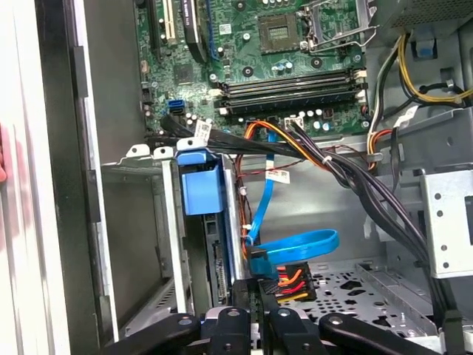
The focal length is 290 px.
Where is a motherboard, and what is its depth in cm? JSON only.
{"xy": [227, 63], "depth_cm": 32.4}
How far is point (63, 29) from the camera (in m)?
0.17
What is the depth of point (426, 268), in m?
0.20
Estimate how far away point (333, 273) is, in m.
0.32
